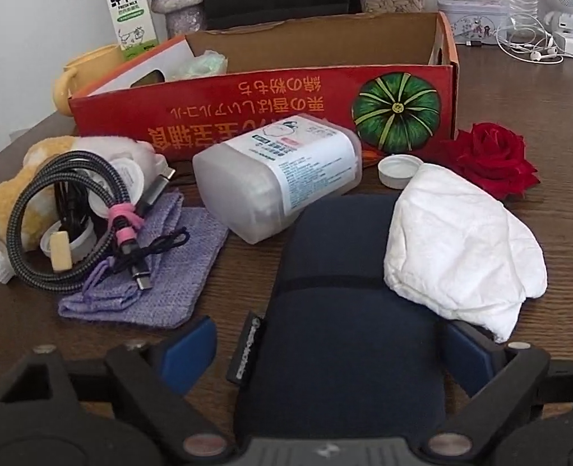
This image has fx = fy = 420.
farther from camera: the white label seen at (x=314, y=161) or the dark blue soft case seen at (x=345, y=323)?
=> The white label
farther from camera: the surface at (x=496, y=281) or the red rose seen at (x=494, y=158)?
=> The red rose seen at (x=494, y=158)
farther from camera: the crumpled white cloth seen at (x=463, y=244) or the surface at (x=394, y=408)?
=> The crumpled white cloth seen at (x=463, y=244)
farther from camera: the small white cap seen at (x=398, y=171) or the purple cloth bag seen at (x=149, y=273)?
=> The small white cap
farther from camera: the surface at (x=264, y=50) or the surface at (x=64, y=190)?
=> The surface at (x=264, y=50)
farther from camera: the surface at (x=525, y=72) or the surface at (x=95, y=148)?
=> The surface at (x=525, y=72)
What is the depth value of the surface at (x=65, y=384)? Round it. Say it as you would aloud.
=> Three inches
